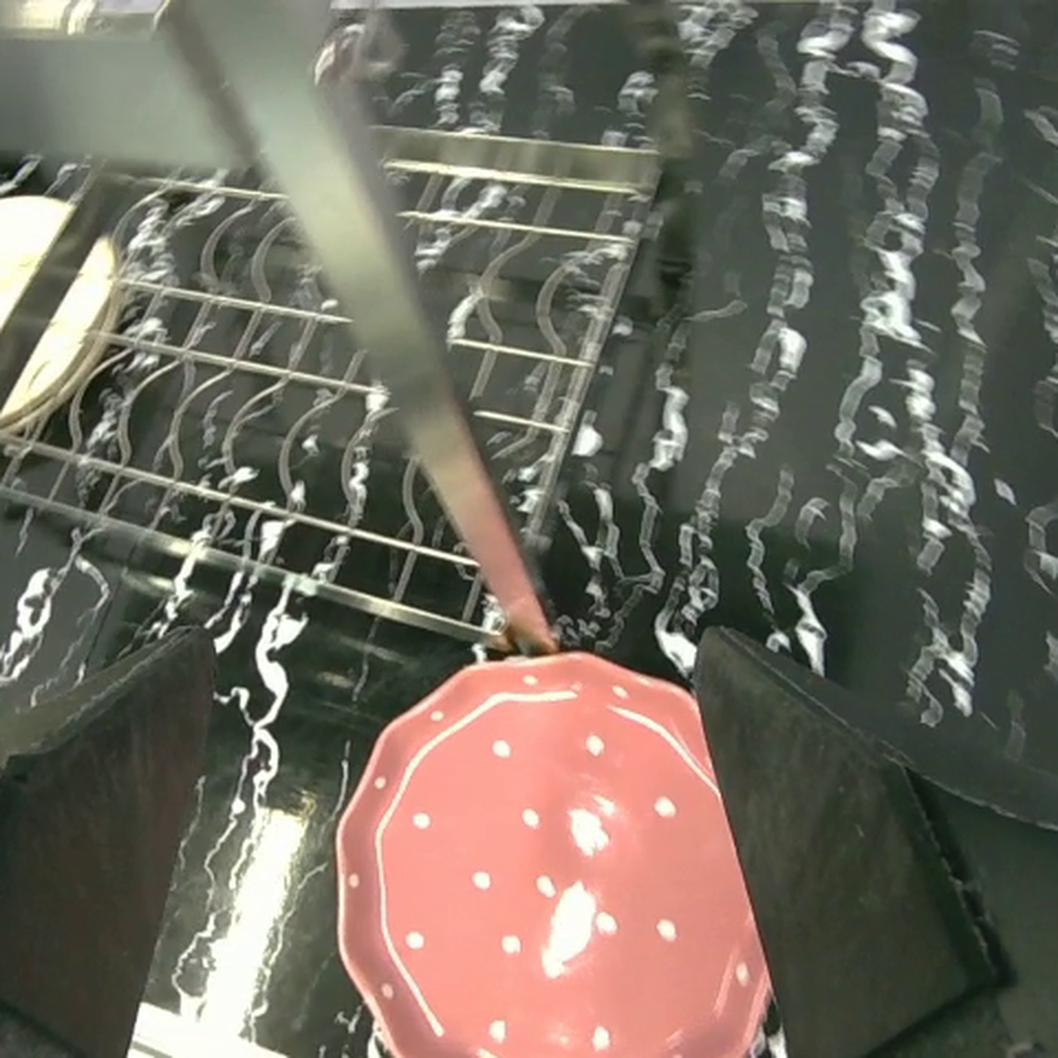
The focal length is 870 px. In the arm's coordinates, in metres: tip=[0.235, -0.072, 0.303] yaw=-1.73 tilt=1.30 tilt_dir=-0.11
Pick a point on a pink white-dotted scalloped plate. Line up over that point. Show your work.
Pink white-dotted scalloped plate: pixel (545, 898)
Spot straight below the gripper: (569, 820)
Offset right in the image ≈ -0.013 m
Offset up in the image ≈ -0.033 m
Image right, in the arm's axes = (cos(yaw), sin(yaw)) = (cos(-1.73), sin(-1.73)) = (-0.159, -0.987)
Image up, in the arm's axes = (-sin(yaw), cos(yaw)) = (0.987, -0.159)
Move = offset right * image right + offset up * image up = -0.013 * (-0.159, -0.987) + (-0.033) * (0.987, -0.159) = (-0.031, 0.018) m
New position = tip + move = (0.235, -0.072) + (-0.031, 0.018) = (0.204, -0.054) m
Length of the move = sqrt((-0.031)^2 + 0.018^2) = 0.036 m
Already lined up (within 0.02 m)? 0.036 >= 0.02, so no
